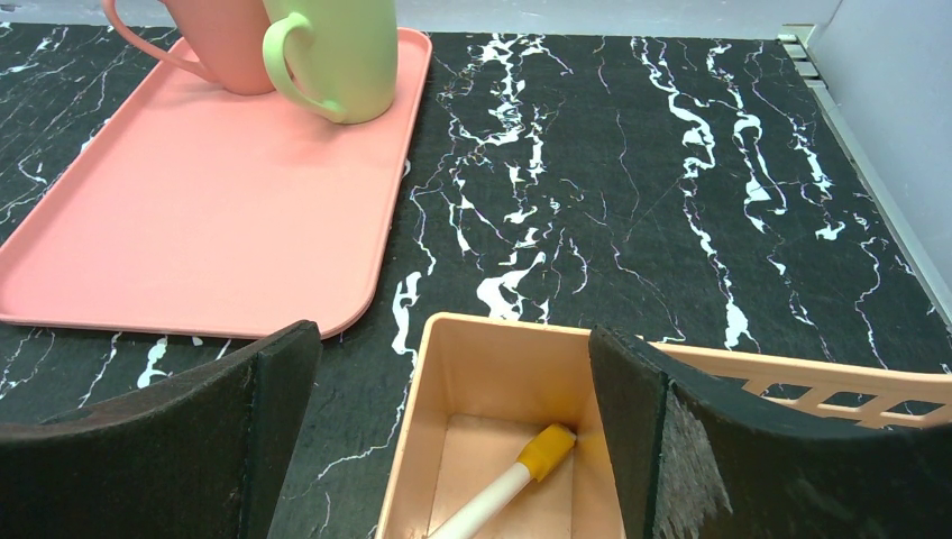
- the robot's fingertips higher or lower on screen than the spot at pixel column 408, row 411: higher
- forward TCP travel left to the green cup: 0.22 m
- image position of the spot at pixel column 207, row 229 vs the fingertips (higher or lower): higher
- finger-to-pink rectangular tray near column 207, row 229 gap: 0.22 m
